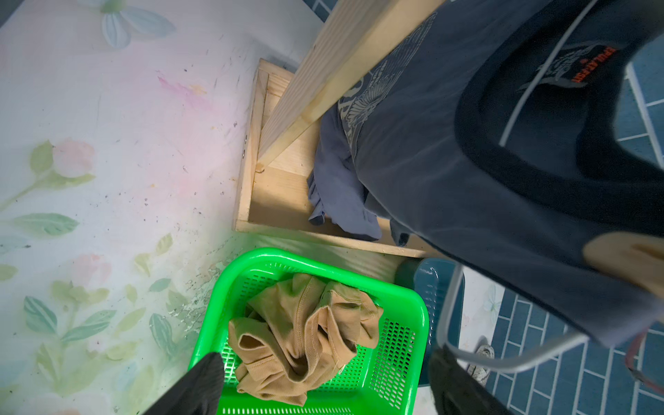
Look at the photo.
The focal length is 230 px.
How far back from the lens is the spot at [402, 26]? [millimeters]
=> 95 millimeters.
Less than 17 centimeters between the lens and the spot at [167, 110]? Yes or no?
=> no
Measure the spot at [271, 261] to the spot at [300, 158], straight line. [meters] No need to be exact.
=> Around 0.18 meters.
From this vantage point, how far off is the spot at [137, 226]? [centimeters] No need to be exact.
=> I'd say 32 centimeters.
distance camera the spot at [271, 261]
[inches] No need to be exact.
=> The depth is 13 inches.
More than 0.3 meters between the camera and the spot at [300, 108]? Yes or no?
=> no
